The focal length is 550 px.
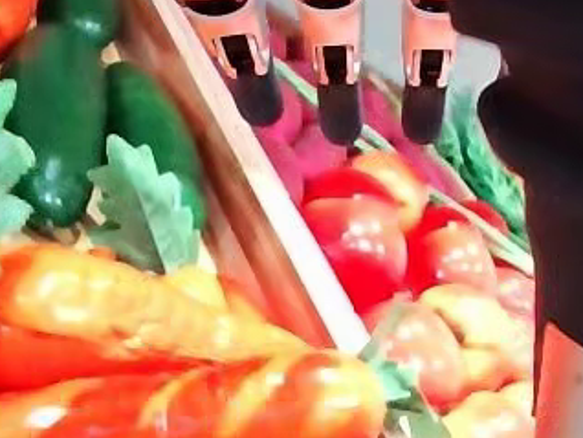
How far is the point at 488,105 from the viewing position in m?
0.07

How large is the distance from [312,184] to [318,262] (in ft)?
0.37

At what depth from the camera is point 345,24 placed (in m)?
0.15

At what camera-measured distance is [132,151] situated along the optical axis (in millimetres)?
251

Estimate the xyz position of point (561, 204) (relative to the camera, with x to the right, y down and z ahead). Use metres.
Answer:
(0.032, -0.002, 0.062)

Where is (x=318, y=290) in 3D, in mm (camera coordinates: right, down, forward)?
(13, 33, 258)

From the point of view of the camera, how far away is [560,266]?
68 mm

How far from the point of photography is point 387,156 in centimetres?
40.2

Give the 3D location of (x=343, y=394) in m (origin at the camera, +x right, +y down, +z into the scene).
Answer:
(0.017, 0.059, 0.180)

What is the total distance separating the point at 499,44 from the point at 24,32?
34.8 centimetres

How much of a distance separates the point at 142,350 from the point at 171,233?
84mm

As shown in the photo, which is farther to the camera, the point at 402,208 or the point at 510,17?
the point at 402,208

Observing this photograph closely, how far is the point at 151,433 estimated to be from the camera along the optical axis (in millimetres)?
160

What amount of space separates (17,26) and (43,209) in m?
0.14

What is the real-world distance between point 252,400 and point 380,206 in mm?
178

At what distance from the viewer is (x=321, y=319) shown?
248 mm

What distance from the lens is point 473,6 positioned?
6.1 centimetres

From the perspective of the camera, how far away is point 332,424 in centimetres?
17.6
